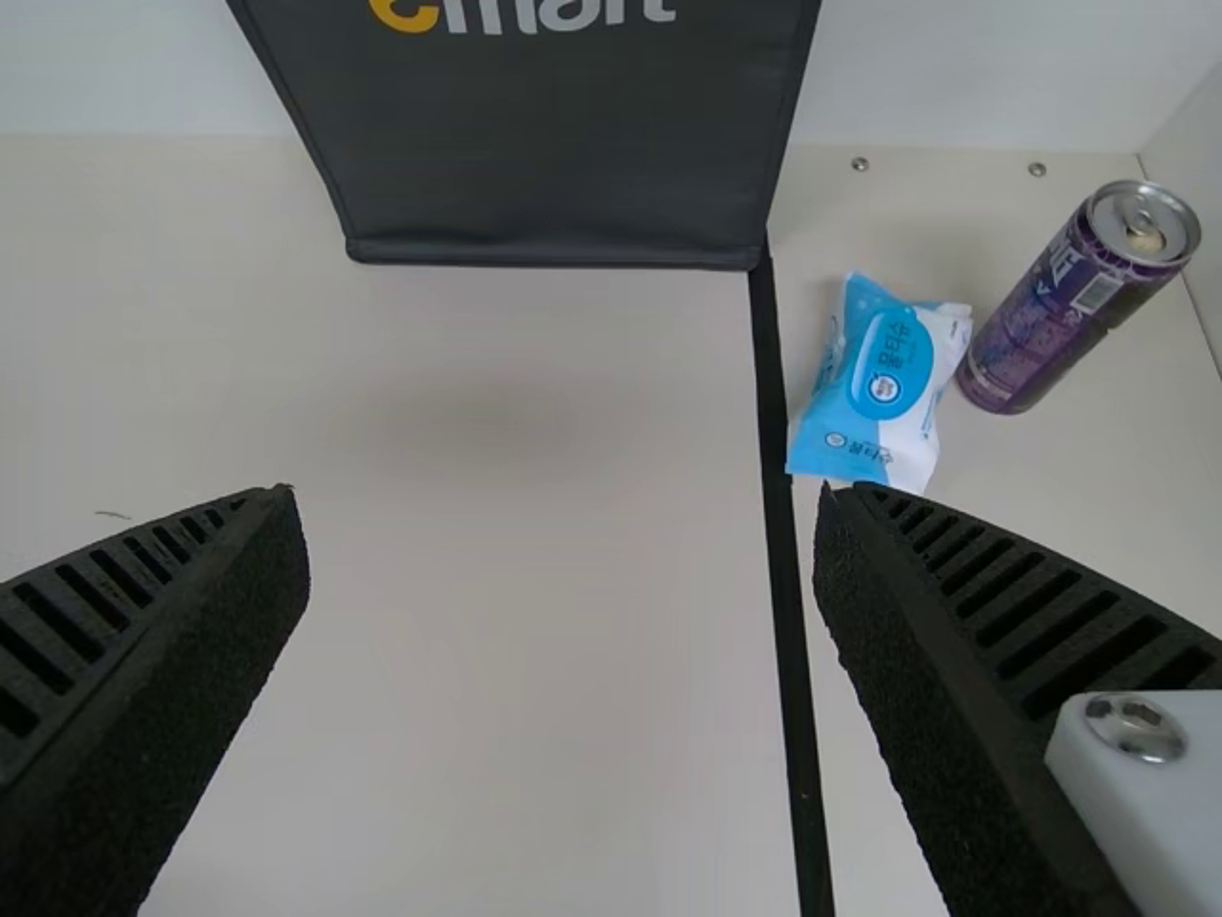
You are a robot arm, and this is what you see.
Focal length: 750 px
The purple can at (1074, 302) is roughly 5.3 centimeters across.
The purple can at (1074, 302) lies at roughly 39.1 centimeters from the camera.
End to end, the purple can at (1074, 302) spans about 15.9 centimeters.
